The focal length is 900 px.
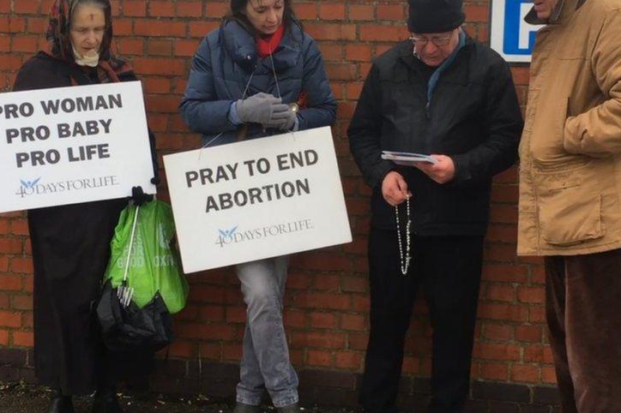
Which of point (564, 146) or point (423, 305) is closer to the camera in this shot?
point (564, 146)

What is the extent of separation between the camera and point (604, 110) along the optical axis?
294cm

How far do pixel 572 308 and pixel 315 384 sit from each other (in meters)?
1.56

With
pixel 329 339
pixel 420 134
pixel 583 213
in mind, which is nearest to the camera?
pixel 583 213

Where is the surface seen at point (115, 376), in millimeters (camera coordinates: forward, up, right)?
(3939, -740, -849)

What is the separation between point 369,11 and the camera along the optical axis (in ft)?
13.5

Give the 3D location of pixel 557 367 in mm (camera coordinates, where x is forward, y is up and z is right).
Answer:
(3508, -624, 958)

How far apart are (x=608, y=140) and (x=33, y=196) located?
7.55 feet

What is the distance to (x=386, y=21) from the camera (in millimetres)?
4111

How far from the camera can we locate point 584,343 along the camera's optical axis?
3.20 metres

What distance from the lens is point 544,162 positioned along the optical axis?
318cm

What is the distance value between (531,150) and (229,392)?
6.71 ft

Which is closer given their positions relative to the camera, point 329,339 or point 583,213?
point 583,213

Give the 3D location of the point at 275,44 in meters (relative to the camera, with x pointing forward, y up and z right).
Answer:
(3.74, 0.68, -0.15)

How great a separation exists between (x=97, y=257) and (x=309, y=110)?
1088mm

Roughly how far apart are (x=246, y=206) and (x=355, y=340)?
976 millimetres

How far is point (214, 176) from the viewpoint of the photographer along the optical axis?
12.4 ft

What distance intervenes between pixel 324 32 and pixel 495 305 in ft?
4.91

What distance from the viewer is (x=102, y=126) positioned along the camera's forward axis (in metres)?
3.84

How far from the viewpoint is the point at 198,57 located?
378 cm

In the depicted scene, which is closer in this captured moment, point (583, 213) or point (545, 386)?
point (583, 213)

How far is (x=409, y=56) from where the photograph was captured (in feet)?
12.2

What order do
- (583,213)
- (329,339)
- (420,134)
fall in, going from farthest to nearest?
(329,339) → (420,134) → (583,213)
